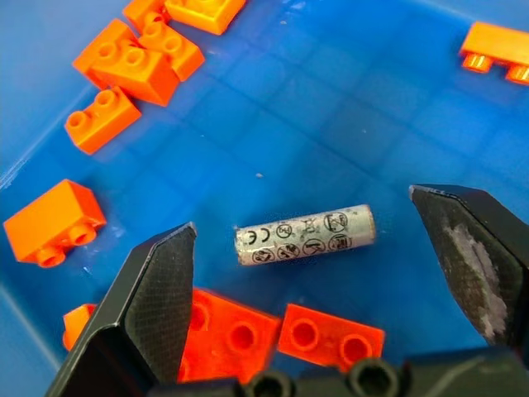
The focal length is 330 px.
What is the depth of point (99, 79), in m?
0.156
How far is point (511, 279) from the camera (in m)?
0.062
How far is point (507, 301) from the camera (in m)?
0.063
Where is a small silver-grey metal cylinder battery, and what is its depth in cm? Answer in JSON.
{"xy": [303, 235], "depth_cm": 11.3}
